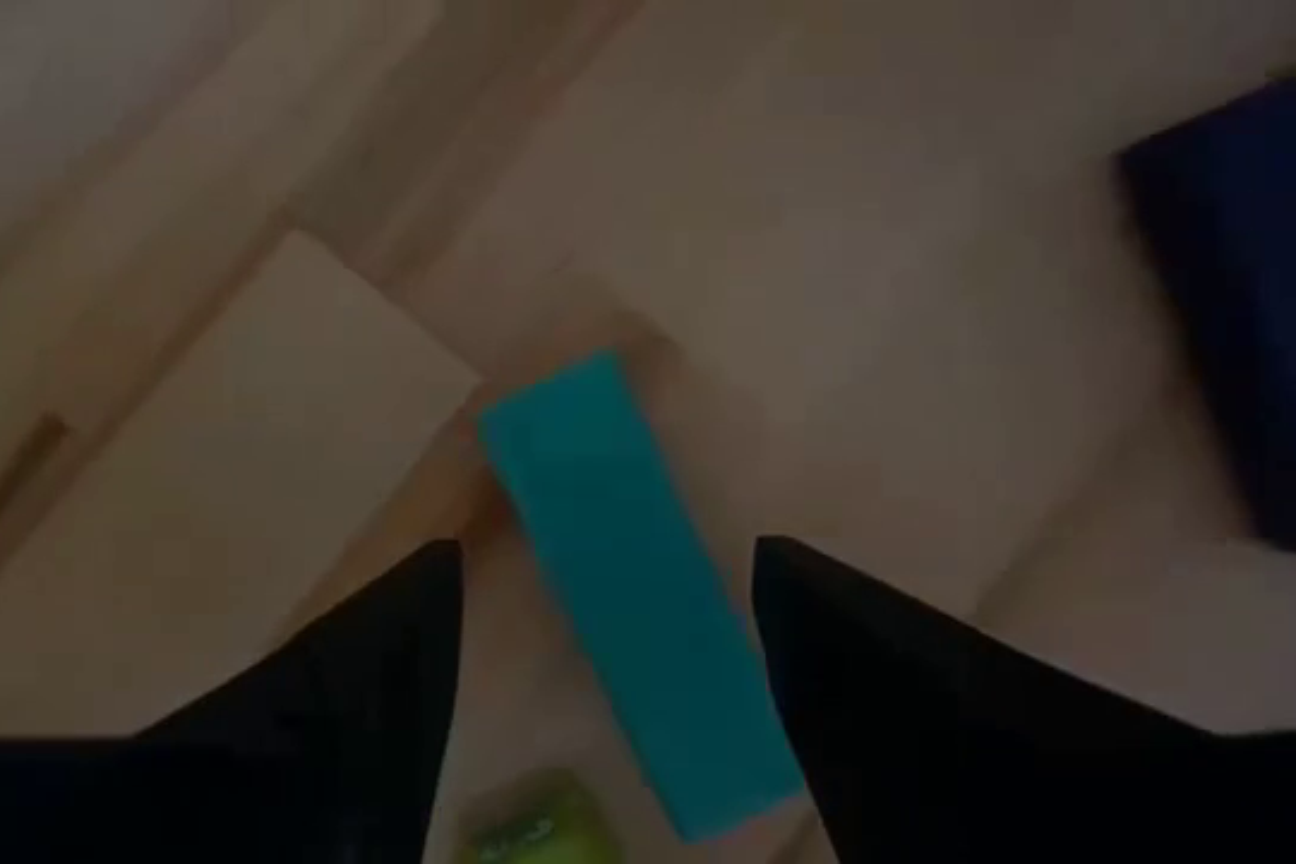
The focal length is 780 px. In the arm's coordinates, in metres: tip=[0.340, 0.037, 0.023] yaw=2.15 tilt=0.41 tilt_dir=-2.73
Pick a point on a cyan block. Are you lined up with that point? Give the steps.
Cyan block: at (620, 630)
Where the gripper would land: (600, 565)
Offset right in the image ~ 0.003 m
Offset up in the image ~ -0.009 m
Image right, in the arm's axes = (cos(yaw), sin(yaw)) = (cos(2.15), sin(2.15)) = (-0.547, 0.837)
Image up, in the arm's axes = (-sin(yaw), cos(yaw)) = (-0.837, -0.547)
Move = offset right * image right + offset up * image up = 0.003 * (-0.547, 0.837) + (-0.009) * (-0.837, -0.547) = (0.006, 0.007) m
Target = tip + move = (0.340, 0.037) + (0.006, 0.007) = (0.346, 0.044) m
Length of the move = sqrt(0.006**2 + 0.007**2) = 0.009 m
Lined up (within 0.02 m)? 0.009 < 0.02, so yes
